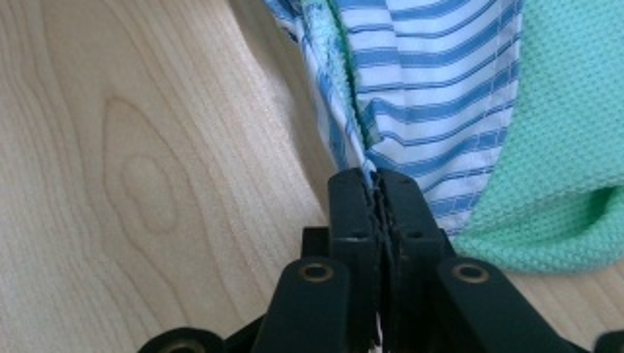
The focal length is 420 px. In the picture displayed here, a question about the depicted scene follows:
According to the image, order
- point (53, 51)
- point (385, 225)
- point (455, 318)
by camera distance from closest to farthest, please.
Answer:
1. point (455, 318)
2. point (385, 225)
3. point (53, 51)

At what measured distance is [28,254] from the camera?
116 millimetres

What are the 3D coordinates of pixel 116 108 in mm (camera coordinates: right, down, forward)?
(-58, -20, 128)

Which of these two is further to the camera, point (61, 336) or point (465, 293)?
point (61, 336)

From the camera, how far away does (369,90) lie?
0.10 m

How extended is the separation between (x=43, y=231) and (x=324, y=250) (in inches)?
3.24

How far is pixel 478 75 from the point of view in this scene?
0.403ft

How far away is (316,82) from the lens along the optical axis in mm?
99

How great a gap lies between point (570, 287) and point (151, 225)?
127 mm

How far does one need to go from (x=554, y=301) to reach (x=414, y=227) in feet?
0.25

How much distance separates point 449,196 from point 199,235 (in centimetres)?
7.0

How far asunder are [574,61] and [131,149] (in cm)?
14.5

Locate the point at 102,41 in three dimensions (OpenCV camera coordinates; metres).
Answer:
(-0.065, -0.042, 0.133)

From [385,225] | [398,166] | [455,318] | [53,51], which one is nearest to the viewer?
[455,318]

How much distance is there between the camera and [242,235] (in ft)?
0.40

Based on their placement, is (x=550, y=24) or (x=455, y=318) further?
(x=550, y=24)

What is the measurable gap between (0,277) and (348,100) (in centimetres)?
10.1

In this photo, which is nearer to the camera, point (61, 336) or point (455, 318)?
point (455, 318)

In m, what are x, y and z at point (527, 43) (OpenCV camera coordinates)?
(0.073, -0.045, 0.139)

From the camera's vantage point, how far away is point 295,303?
6.4 centimetres

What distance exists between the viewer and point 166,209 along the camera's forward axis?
12.2cm

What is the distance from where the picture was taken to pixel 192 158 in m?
0.13

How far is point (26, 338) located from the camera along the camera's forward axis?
0.364ft
